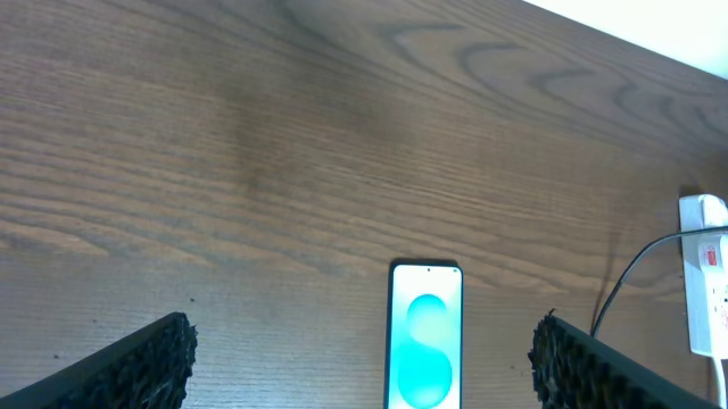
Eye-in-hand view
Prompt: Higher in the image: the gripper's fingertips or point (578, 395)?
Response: the gripper's fingertips

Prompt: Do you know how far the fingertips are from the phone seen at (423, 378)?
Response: 27.7 cm

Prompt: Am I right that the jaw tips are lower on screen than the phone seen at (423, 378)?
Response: no

